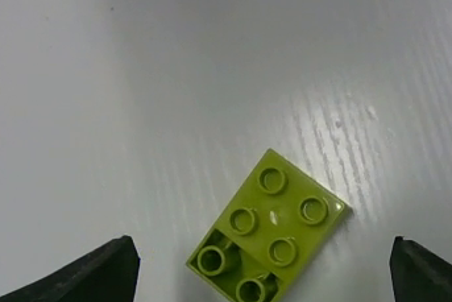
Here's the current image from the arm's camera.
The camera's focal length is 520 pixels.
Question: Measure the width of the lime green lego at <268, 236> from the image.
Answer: about 1.3 in

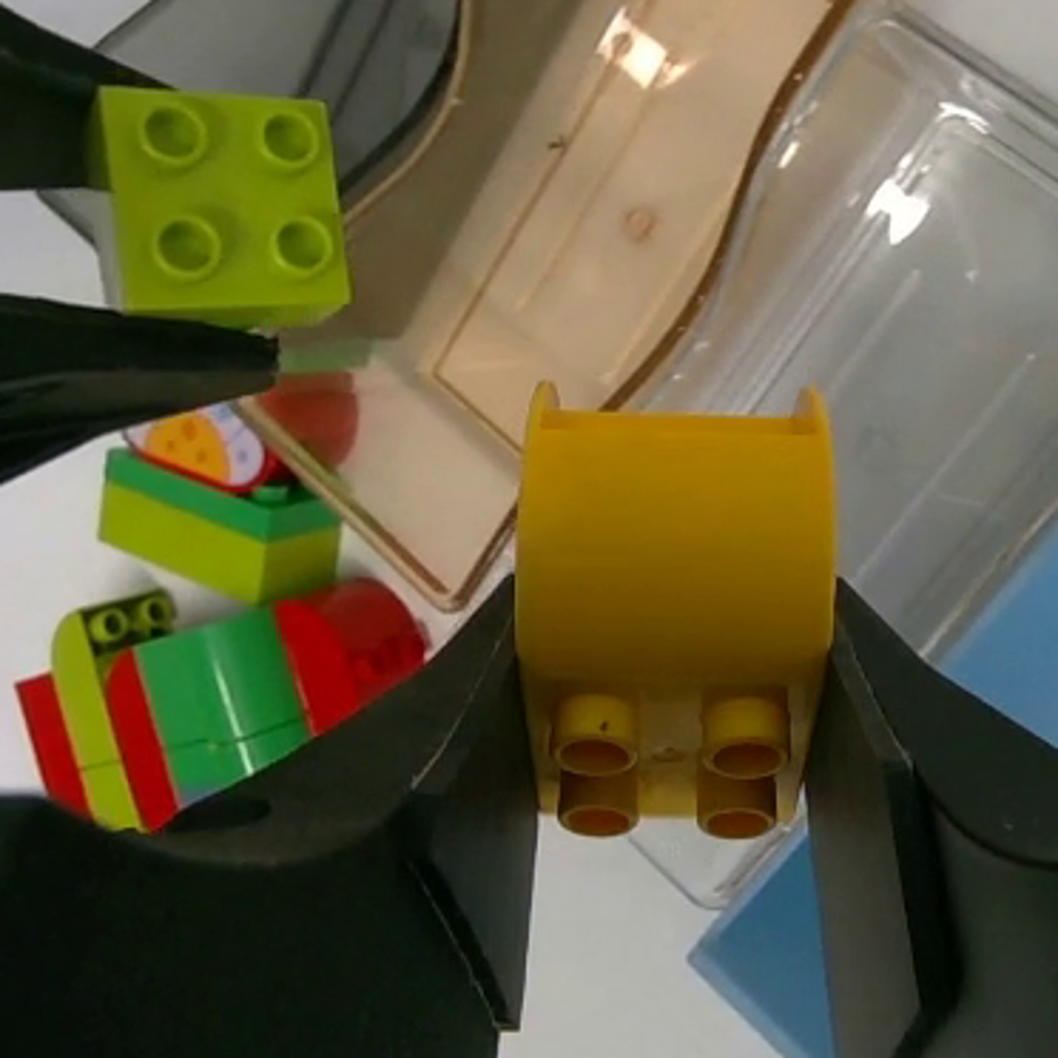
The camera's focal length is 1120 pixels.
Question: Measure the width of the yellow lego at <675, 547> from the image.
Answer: about 1.3 in

